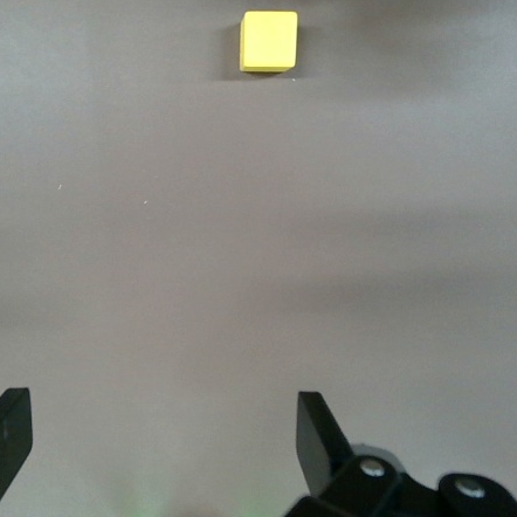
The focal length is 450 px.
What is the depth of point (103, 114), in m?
0.493
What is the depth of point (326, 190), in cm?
51.0
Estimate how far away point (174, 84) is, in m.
0.485
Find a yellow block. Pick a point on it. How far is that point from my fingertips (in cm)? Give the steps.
Where the fingertips would meet: pixel (168, 402), depth ≈ 16.4 cm
Yellow block: pixel (269, 30), depth ≈ 42.2 cm
Forward = object depth − fingertip depth = 42.2 − 16.4 = 25.8 cm
Right of the fingertips ≈ 7.8 cm
Down from the fingertips ≈ -25.4 cm
Total distance = √(forward² + right² + down²) = √(25.8² + 7.8² + (-25.4)²) = 37.0 cm
